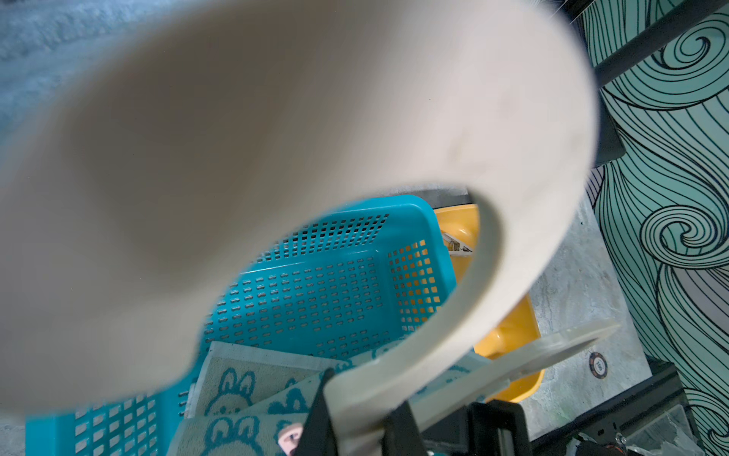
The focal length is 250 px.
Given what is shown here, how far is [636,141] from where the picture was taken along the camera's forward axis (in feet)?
1.696

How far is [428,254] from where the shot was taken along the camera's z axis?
300 millimetres

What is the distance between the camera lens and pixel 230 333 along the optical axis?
303mm

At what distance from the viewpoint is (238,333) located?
1.010 feet

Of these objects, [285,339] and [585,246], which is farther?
[585,246]

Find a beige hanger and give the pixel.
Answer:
(276, 119)

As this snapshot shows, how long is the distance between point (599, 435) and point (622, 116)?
567 mm

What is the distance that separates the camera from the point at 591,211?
0.545 metres

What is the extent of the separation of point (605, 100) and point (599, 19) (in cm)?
15.8

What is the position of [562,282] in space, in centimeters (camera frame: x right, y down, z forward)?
(38.0, 8.7, 47.7)

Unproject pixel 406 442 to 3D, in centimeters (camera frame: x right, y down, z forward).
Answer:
(1.1, 4.7, 6.1)

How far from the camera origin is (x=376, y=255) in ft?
1.231

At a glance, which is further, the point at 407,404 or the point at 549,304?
the point at 549,304

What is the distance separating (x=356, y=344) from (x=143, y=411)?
229 mm

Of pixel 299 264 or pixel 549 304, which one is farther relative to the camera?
pixel 549 304

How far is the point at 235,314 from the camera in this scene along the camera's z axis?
1.014 ft

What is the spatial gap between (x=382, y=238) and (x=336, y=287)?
89mm

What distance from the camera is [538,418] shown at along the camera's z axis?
15.72 inches
